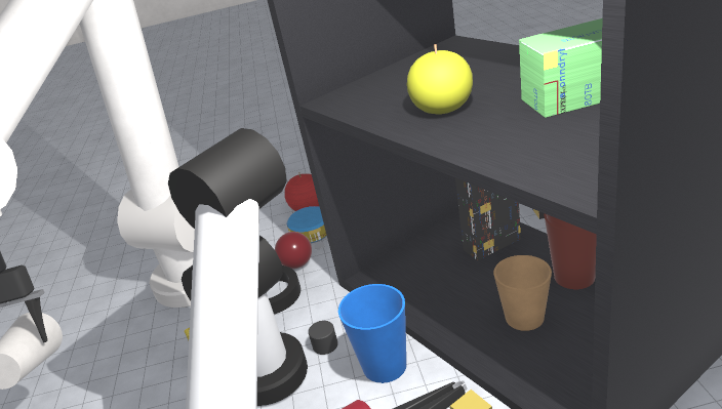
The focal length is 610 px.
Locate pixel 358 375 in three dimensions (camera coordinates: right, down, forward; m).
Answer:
(-0.004, 0.241, 0.857)

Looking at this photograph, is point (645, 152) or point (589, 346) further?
point (589, 346)

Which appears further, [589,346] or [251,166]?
[589,346]

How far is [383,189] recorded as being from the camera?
1005 millimetres

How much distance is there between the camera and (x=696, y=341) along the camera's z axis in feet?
2.333

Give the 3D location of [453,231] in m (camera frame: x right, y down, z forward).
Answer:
(0.163, 0.047, 1.084)

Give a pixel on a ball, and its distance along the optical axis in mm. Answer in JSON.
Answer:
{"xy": [293, 249], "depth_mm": 1059}

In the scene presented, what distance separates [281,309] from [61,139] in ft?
4.188

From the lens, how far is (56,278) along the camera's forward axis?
1.217 m

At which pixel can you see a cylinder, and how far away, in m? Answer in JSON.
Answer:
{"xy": [323, 337], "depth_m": 0.886}

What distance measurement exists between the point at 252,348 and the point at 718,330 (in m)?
0.553

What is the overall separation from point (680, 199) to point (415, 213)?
54.7 cm

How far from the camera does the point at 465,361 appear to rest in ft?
2.705

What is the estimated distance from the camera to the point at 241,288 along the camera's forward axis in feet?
1.998

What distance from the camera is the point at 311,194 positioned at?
1214 millimetres

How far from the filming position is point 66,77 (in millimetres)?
2554

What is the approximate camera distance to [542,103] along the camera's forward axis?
2.243 ft

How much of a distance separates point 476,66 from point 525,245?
0.322 meters

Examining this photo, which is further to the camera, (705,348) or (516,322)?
(516,322)

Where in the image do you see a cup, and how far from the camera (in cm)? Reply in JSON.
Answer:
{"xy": [378, 341], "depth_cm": 78.4}
